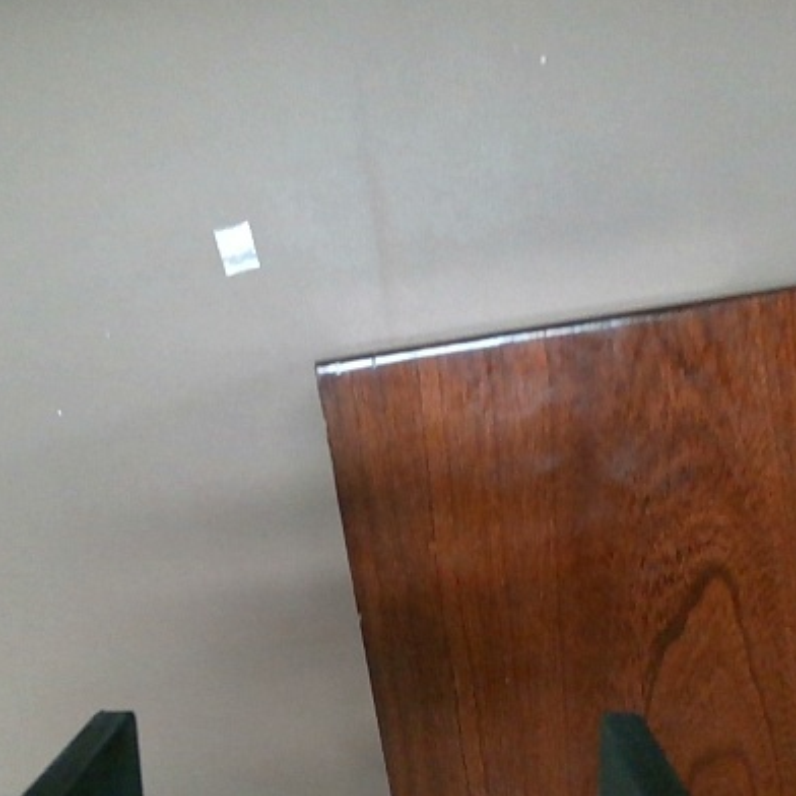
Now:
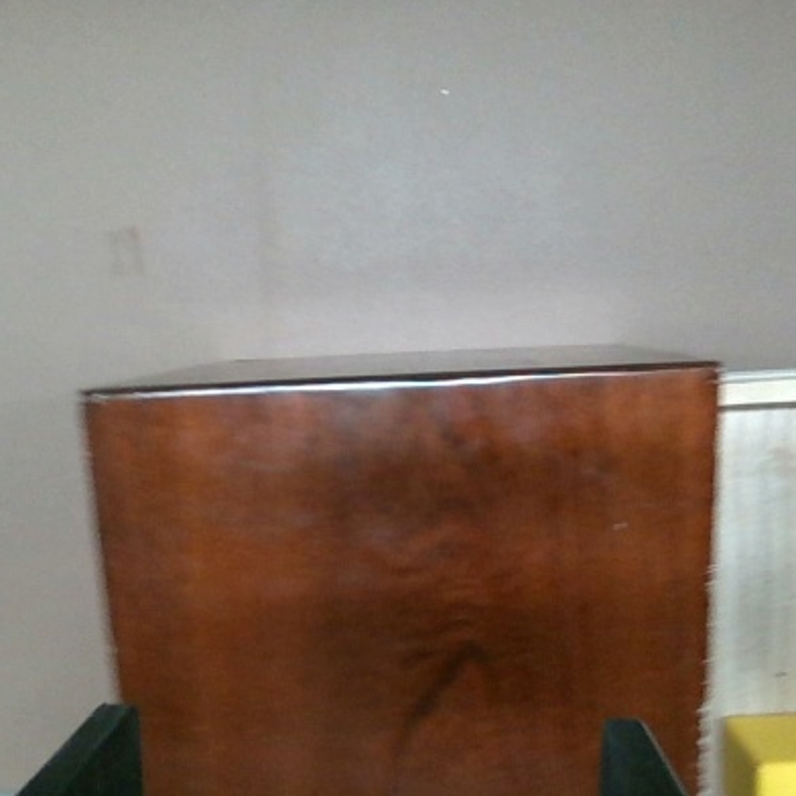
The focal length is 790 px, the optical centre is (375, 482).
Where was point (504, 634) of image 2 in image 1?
[745, 550]
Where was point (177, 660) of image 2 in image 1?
[428, 620]
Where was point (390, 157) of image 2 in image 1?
[495, 127]
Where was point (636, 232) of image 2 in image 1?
[737, 176]
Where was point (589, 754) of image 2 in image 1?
out of view
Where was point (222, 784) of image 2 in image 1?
[478, 738]
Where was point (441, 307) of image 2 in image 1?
[557, 268]
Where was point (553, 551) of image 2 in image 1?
[787, 463]
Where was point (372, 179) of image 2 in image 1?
[479, 151]
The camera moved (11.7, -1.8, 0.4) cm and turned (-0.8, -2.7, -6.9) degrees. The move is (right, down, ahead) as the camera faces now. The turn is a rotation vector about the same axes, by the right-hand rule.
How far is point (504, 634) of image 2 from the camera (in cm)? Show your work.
Match in image 1: (745, 550)
Lens distortion: small
Without the rotation = (745, 550) rotated by (0.8, 2.7, 6.9) degrees = (780, 588)
Shift in x = 780 - 504 = 276 px
Pixels from centre = 780 - 375 = 405 px
Depth = (focal length × move right - pixels from centre × move ahead) / shift = (790 × 11.7 - 405 × 0.4) / 276 = (9243 - 162) / 276 = 9081 / 276 = 32.9 cm
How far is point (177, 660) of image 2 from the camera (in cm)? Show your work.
Match in image 1: (428, 620)
Lens distortion: small
Without the rotation = (428, 620) rotated by (0.8, 2.7, 6.9) degrees = (449, 617)
Shift in x = 449 - 177 = 272 px
Pixels from centre = 449 - 375 = 74 px
Depth = (focal length × move right - pixels from centre × move ahead) / shift = (790 × 11.7 - 74 × 0.4) / 272 = (9243 - 29.6) / 272 = 9213.4 / 272 = 33.9 cm
